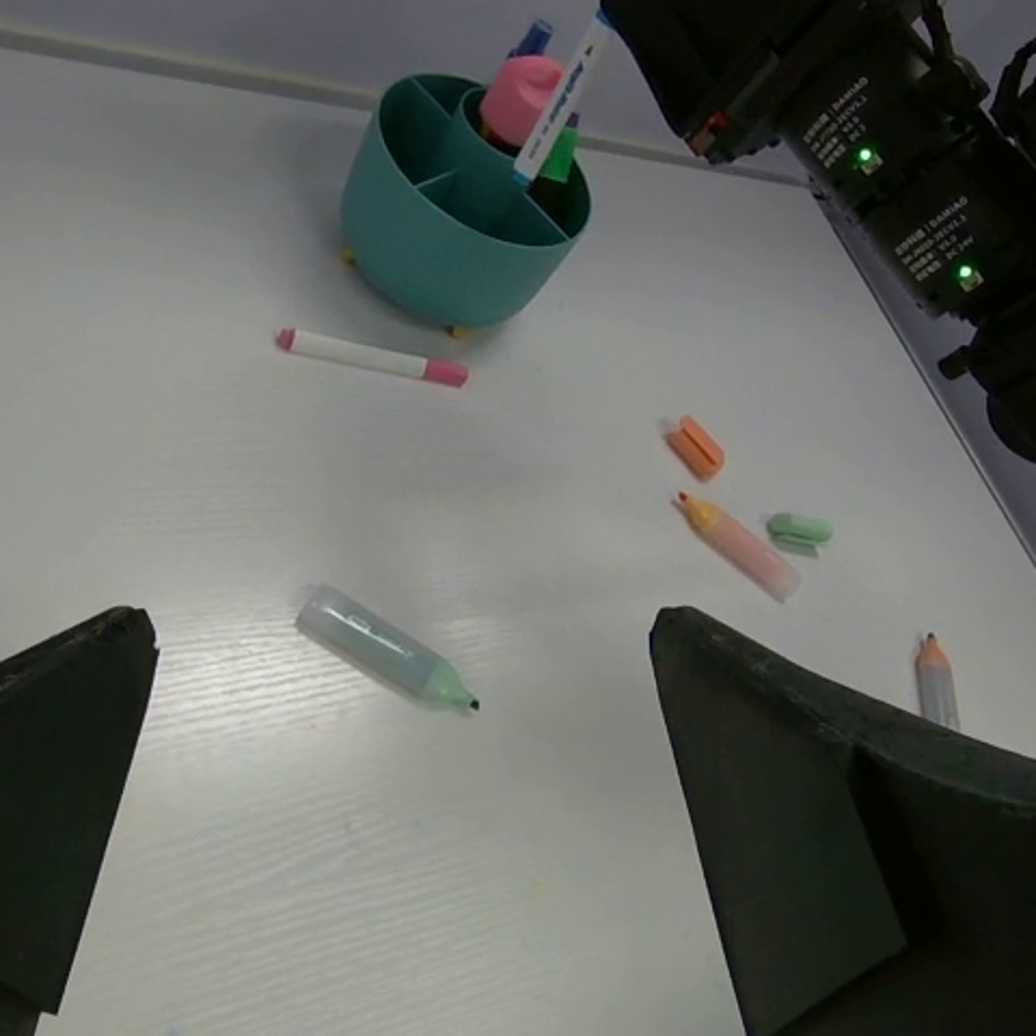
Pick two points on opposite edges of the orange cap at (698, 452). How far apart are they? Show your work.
True span: about 4.1 cm
Edges: (677, 428), (716, 471)
Span in the image = sqrt((716 - 677)^2 + (471 - 428)^2) = 58 px
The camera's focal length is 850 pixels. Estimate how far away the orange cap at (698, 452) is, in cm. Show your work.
Distance from the camera = focal length * true span / span in the image = 850 * 4.1 / 58 = 60.1 cm
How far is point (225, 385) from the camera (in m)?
0.47
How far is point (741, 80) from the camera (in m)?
0.33
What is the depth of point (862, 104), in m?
0.31
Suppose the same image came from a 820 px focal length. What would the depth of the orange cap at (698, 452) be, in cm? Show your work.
Distance from the camera = focal length * true span / span in the image = 820 * 4.1 / 58 = 58.0 cm
